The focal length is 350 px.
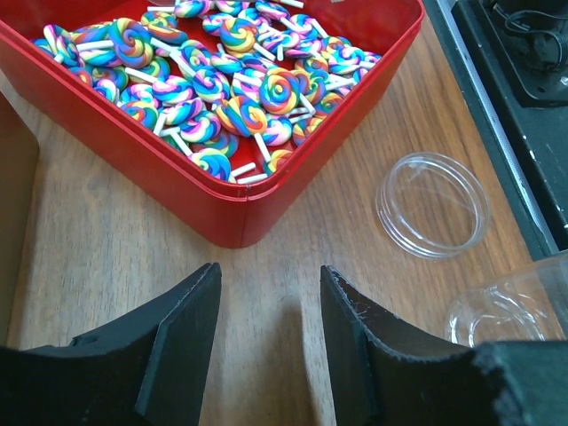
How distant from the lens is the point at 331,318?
4.54 inches

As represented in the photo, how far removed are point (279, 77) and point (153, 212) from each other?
0.107m

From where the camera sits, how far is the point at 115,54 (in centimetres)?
19.8

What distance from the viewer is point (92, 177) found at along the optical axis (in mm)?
185

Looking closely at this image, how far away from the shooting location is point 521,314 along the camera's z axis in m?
0.193

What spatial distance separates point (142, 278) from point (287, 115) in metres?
0.122

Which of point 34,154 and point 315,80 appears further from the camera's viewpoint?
point 315,80

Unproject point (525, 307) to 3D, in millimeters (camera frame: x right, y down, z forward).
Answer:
(135, 52, 196)

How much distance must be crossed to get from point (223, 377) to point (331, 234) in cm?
9.1

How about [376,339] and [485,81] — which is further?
[485,81]

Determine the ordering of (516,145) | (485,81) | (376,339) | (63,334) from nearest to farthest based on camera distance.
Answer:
(376,339) < (63,334) < (516,145) < (485,81)

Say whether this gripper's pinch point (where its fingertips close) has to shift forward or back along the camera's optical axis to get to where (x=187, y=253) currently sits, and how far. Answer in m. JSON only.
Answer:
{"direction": "forward", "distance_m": 0.028}

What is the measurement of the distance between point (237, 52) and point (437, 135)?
0.149 m

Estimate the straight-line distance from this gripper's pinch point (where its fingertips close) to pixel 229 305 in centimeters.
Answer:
3.5

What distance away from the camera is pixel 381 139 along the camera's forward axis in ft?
0.762

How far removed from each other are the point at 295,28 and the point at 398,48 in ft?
0.288

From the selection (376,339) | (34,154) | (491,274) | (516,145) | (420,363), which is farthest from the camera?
(516,145)

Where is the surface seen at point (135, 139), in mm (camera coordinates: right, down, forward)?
(-61, -30, 136)

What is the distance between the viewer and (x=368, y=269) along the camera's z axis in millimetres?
189

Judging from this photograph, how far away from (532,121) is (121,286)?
0.306m

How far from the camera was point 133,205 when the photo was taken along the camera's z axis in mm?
182

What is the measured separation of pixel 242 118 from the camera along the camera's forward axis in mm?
193

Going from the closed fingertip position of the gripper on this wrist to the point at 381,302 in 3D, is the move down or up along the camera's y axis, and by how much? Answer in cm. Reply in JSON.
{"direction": "down", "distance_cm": 2.1}

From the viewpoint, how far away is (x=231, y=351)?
6.28 inches

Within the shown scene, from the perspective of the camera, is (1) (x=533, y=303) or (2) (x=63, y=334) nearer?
(2) (x=63, y=334)

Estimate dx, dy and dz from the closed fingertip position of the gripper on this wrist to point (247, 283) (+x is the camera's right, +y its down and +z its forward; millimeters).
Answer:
(-13, 10, 27)

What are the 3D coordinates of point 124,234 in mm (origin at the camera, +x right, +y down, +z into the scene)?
(-84, 10, 174)
